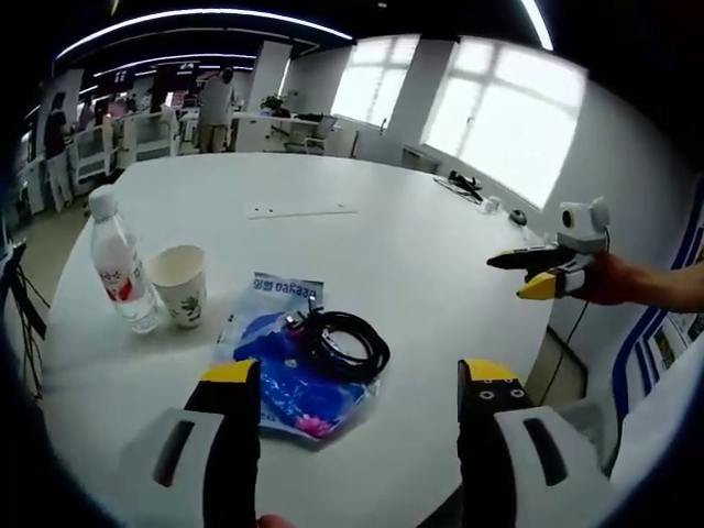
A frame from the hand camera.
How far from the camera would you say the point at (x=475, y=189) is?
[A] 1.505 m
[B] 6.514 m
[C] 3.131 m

[A] 1.505 m

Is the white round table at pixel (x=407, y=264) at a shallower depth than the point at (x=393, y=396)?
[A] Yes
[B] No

[B] No

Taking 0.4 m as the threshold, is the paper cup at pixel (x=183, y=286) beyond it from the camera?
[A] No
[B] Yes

[A] No

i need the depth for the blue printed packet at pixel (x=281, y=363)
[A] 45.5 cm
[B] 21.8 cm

[B] 21.8 cm

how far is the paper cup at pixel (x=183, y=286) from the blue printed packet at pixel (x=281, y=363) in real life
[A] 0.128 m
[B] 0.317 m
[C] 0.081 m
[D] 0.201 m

[A] 0.128 m

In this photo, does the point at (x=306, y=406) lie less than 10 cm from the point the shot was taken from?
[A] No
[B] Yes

[A] No

